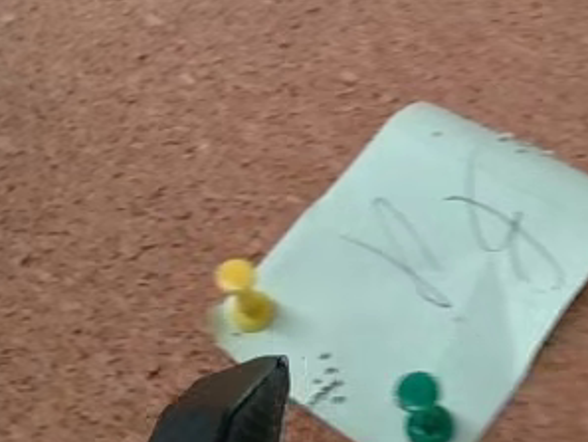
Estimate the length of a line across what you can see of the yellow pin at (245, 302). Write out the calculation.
Physical size ≈ 1.4 cm
Opposite edges: (223, 261), (260, 330)
Size in pixels = sqrt((260 - 223)^2 + (330 - 261)^2) = 78 px
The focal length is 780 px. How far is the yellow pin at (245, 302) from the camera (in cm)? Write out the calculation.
Depth = focal length * physical size / size in pixels = 780 * 1.4 / 78 = 14.0 cm
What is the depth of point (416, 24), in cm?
18.6
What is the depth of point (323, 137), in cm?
16.2
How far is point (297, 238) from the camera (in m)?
0.145
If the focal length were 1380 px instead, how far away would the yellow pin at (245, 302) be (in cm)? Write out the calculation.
Depth = focal length * physical size / size in pixels = 1380 * 1.4 / 78 = 24.8 cm
